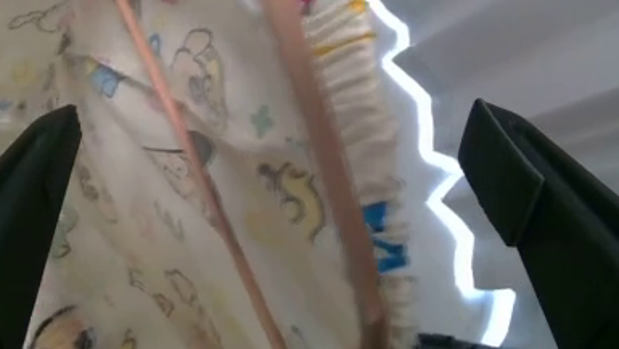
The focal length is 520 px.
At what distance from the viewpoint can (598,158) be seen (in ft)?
3.473

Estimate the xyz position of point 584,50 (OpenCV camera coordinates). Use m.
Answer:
(0.506, -0.233, 1.030)

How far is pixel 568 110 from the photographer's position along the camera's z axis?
1.094 meters

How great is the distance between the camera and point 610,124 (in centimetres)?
103.2

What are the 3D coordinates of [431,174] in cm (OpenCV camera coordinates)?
(31.0, -0.5, 141.5)

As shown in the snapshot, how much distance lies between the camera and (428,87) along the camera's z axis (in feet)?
4.553

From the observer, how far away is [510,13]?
112.8cm

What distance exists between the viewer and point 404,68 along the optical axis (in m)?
1.431

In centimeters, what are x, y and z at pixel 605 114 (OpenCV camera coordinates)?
(53.9, -11.3, 103.6)

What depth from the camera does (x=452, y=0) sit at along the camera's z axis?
1.239m

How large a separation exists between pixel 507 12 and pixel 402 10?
300mm

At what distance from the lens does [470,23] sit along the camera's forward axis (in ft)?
3.988

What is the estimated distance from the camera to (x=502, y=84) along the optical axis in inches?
47.31
